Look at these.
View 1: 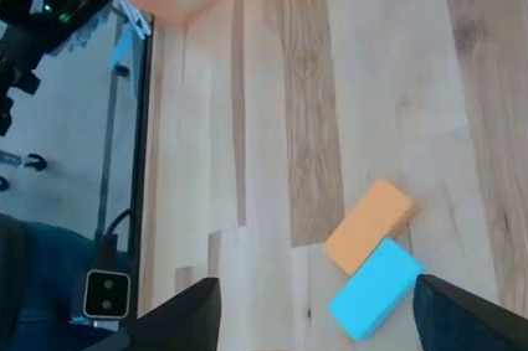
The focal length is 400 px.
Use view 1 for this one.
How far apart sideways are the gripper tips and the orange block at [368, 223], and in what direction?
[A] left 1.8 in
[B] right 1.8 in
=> B
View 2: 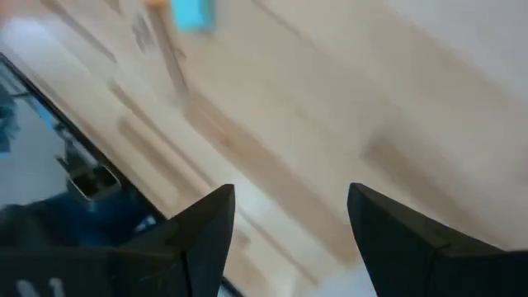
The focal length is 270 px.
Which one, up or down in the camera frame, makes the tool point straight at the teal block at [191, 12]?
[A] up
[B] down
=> A
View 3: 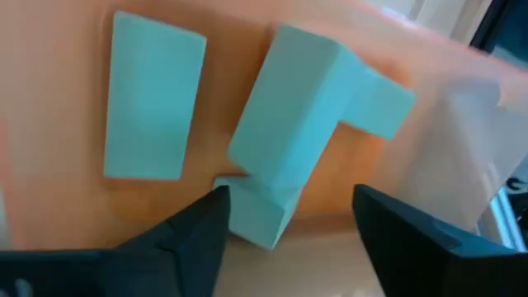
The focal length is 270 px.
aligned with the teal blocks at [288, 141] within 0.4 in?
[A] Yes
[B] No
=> B
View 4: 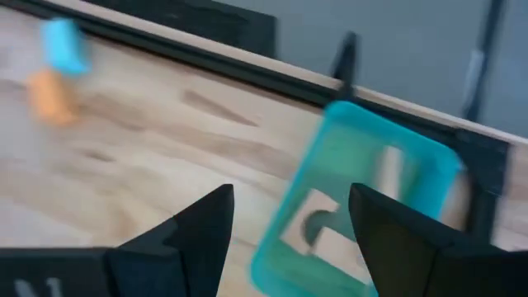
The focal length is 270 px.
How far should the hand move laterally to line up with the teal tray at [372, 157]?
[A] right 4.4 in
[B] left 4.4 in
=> A
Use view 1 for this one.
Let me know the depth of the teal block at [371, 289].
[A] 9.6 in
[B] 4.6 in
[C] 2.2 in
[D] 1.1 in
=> A
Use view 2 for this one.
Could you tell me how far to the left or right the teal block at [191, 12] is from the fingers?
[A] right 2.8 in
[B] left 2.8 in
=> B
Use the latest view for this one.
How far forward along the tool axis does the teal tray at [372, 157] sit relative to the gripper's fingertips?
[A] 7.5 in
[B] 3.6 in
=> A
